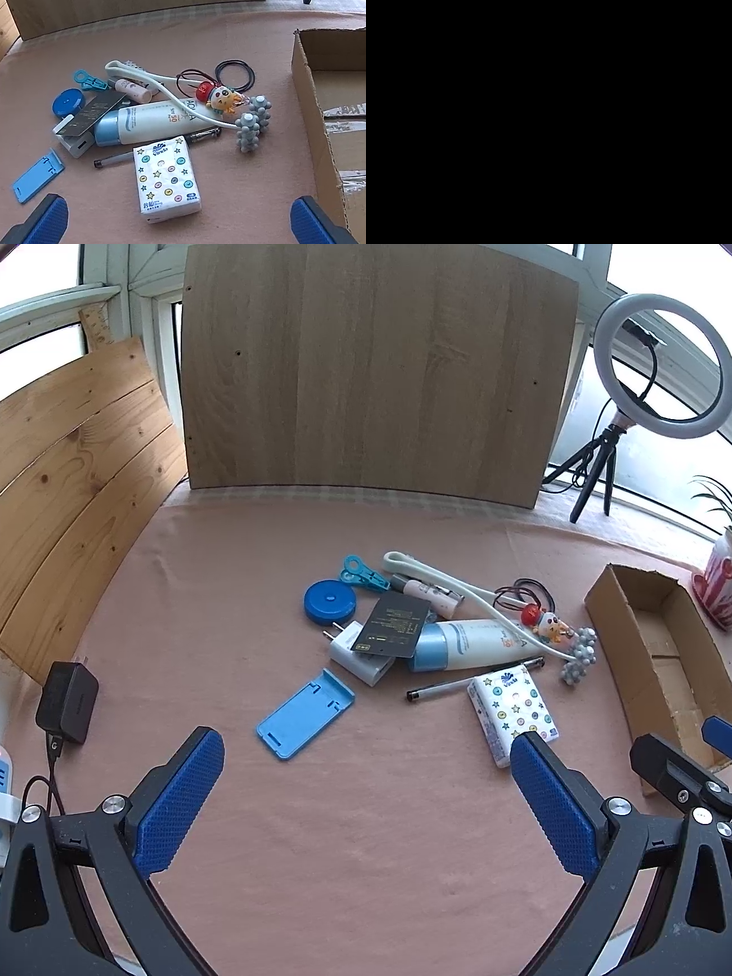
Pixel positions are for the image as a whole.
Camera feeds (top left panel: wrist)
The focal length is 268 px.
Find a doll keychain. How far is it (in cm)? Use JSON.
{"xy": [220, 96], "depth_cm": 28.0}
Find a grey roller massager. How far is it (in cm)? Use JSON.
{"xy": [253, 125], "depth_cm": 24.2}
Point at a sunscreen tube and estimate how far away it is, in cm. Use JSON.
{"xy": [151, 122], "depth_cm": 28.8}
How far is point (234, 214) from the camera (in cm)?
23.6
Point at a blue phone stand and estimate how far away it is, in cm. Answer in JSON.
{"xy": [37, 176], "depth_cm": 29.6}
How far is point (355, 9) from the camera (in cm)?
40.2
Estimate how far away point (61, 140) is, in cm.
30.1
